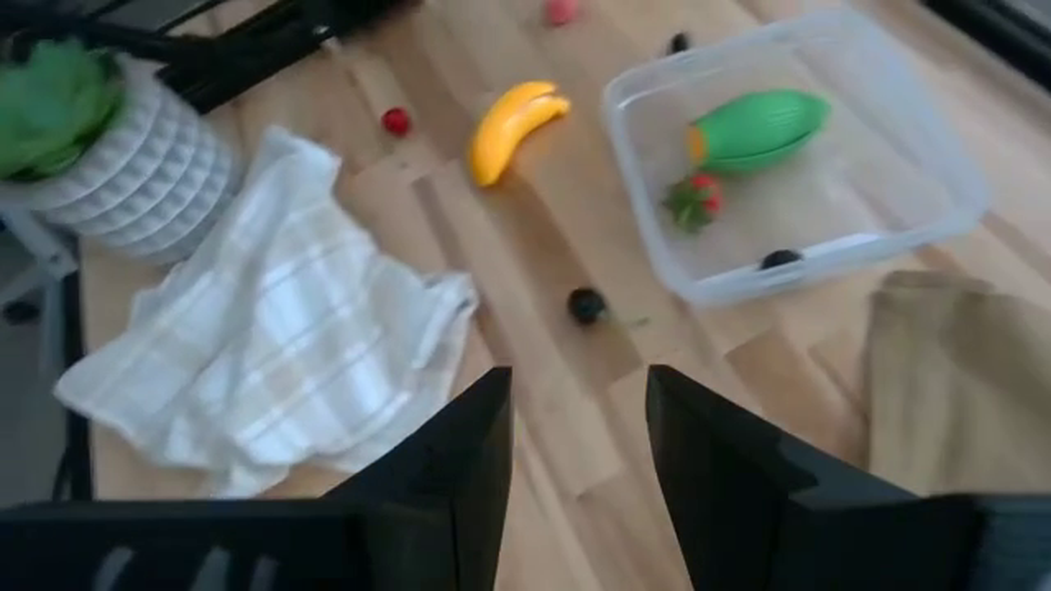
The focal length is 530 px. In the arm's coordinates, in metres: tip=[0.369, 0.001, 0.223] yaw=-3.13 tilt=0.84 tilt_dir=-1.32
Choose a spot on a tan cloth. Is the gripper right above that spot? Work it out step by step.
Tan cloth: at (963, 386)
Spot straight below the gripper: (655, 491)
Gap right in the image ≈ 0.171 m
Gap up in the image ≈ 0.049 m
Image right, in the arm's axes = (cos(yaw), sin(yaw)) = (cos(-3.13), sin(-3.13)) = (-1.000, -0.012)
Image up, in the arm's axes = (-sin(yaw), cos(yaw)) = (0.012, -1.000)
Move = gap right · image right + gap up · image up = 0.171 · (-1.000, -0.012) + 0.049 · (0.012, -1.000) = (-0.170, -0.051) m
Target = tip + move = (0.369, 0.001) + (-0.170, -0.051) = (0.199, -0.050) m
Distance to move = √((-0.170)² + (-0.051)²) = 0.177 m
Lined up (within 0.02 m)? 0.177 ≥ 0.02, so no
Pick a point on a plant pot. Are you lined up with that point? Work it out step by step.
Plant pot: at (142, 164)
Spot straight below the gripper: (655, 491)
Gap right in the image ≈ -0.333 m
Gap up in the image ≈ 0.217 m
Image right, in the arm's axes = (cos(yaw), sin(yaw)) = (cos(-3.13), sin(-3.13)) = (-1.000, -0.012)
Image up, in the arm's axes = (-sin(yaw), cos(yaw)) = (0.012, -1.000)
Move = gap right · image right + gap up · image up = -0.333 · (-1.000, -0.012) + 0.217 · (0.012, -1.000) = (0.336, -0.213) m
Target = tip + move = (0.369, 0.001) + (0.336, -0.213) = (0.705, -0.212) m
Distance to move = √(0.336² + (-0.213)²) = 0.398 m
Lined up (within 0.02 m)? 0.398 ≥ 0.02, so no
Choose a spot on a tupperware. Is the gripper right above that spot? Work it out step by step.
Tupperware: at (920, 164)
Spot straight below the gripper: (655, 491)
Gap right in the image ≈ 0.191 m
Gap up in the image ≈ 0.198 m
Image right, in the arm's axes = (cos(yaw), sin(yaw)) = (cos(-3.13), sin(-3.13)) = (-1.000, -0.012)
Image up, in the arm's axes = (-sin(yaw), cos(yaw)) = (0.012, -1.000)
Move = gap right · image right + gap up · image up = 0.191 · (-1.000, -0.012) + 0.198 · (0.012, -1.000) = (-0.189, -0.200) m
Target = tip + move = (0.369, 0.001) + (-0.189, -0.200) = (0.180, -0.199) m
Distance to move = √((-0.189)² + (-0.200)²) = 0.275 m
Lined up (within 0.02 m)? 0.275 ≥ 0.02, so no
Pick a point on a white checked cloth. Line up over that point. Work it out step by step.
White checked cloth: at (281, 329)
Spot straight below the gripper: (655, 491)
Gap right in the image ≈ -0.222 m
Gap up in the image ≈ 0.098 m
Image right, in the arm's axes = (cos(yaw), sin(yaw)) = (cos(-3.13), sin(-3.13)) = (-1.000, -0.012)
Image up, in the arm's axes = (-sin(yaw), cos(yaw)) = (0.012, -1.000)
Move = gap right · image right + gap up · image up = -0.222 · (-1.000, -0.012) + 0.098 · (0.012, -1.000) = (0.223, -0.095) m
Target = tip + move = (0.369, 0.001) + (0.223, -0.095) = (0.592, -0.094) m
Distance to move = √(0.223² + (-0.095)²) = 0.242 m
Lined up before moving (within 0.02 m)? 0.242 ≥ 0.02, so no
